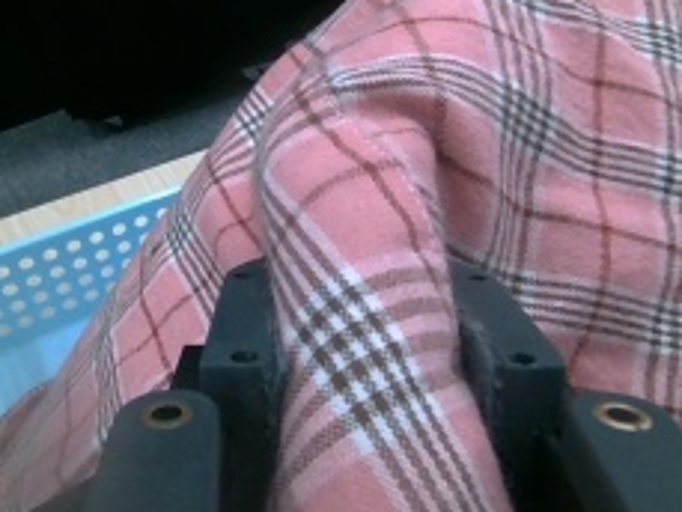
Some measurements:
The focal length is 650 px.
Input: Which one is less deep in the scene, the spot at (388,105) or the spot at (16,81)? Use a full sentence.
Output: Looking at the spot at (388,105) and the spot at (16,81), what sits nearer the lens is the spot at (388,105).
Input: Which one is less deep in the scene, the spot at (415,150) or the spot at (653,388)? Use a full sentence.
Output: Looking at the spot at (415,150) and the spot at (653,388), what sits nearer the lens is the spot at (415,150).
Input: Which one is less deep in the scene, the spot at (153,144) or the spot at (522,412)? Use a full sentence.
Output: Looking at the spot at (153,144) and the spot at (522,412), what sits nearer the lens is the spot at (522,412).
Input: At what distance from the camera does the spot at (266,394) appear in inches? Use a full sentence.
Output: The picture puts the spot at (266,394) at a depth of 3 inches.
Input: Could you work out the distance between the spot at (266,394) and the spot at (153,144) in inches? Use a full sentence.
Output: The vector from the spot at (266,394) to the spot at (153,144) has a length of 63 inches.
